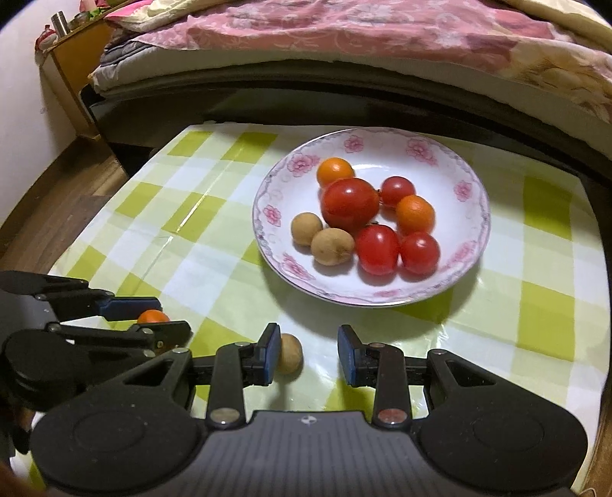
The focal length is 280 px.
Point to an orange, then give the depth in centimetres.
(152, 316), 17.6 cm
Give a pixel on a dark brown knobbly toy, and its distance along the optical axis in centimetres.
This photo doesn't show any dark brown knobbly toy.
